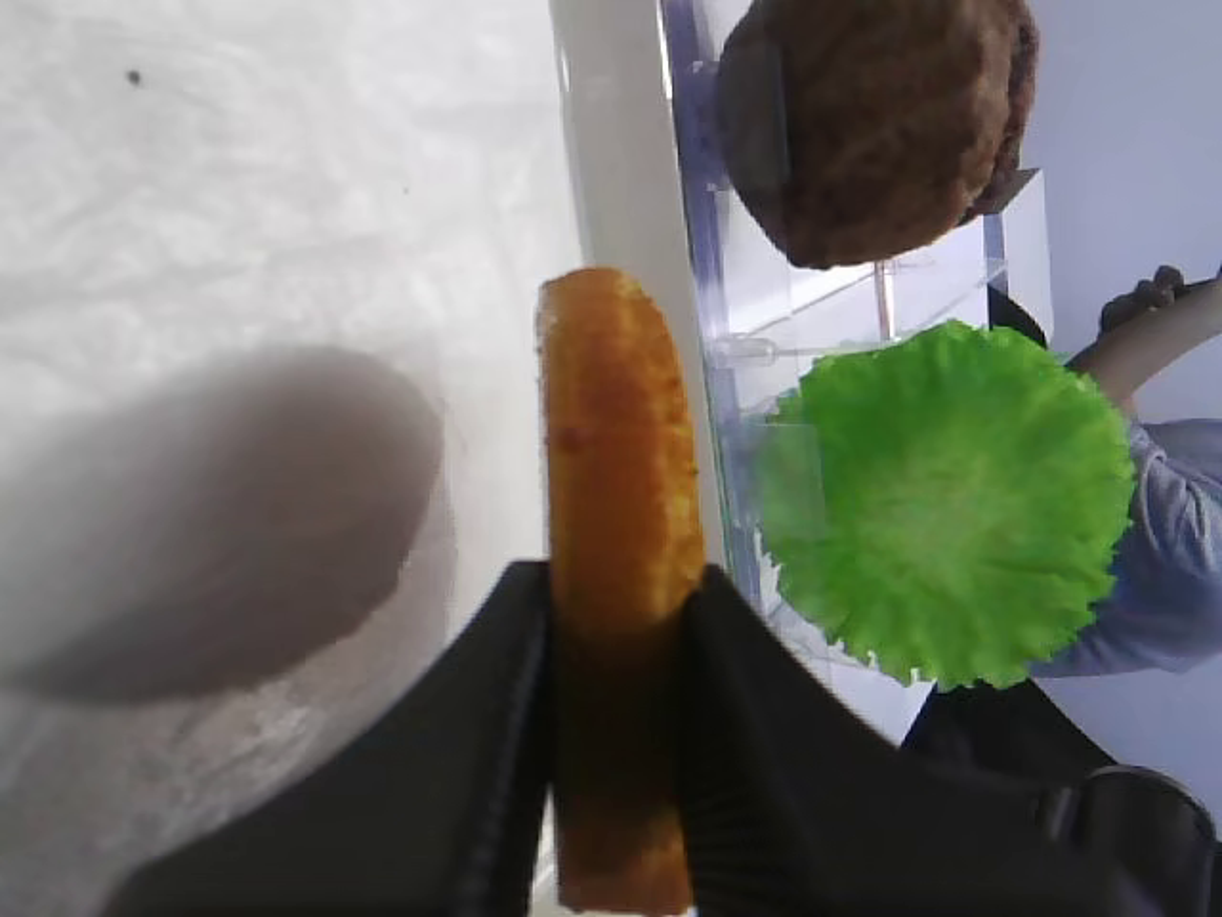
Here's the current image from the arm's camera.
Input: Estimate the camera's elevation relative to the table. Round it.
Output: 14 cm
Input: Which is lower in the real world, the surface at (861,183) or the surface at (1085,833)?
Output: the surface at (861,183)
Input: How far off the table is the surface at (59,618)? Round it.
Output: 0 cm
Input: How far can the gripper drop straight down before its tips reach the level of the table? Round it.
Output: 8 cm
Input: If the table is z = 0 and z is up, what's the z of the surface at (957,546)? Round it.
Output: 6 cm
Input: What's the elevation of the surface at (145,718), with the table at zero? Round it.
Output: 0 cm
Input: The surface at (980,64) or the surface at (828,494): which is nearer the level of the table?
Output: the surface at (828,494)
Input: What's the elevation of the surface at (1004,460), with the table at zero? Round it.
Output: 8 cm
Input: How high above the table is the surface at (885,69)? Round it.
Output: 6 cm
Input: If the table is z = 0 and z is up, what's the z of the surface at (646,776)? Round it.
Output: 9 cm
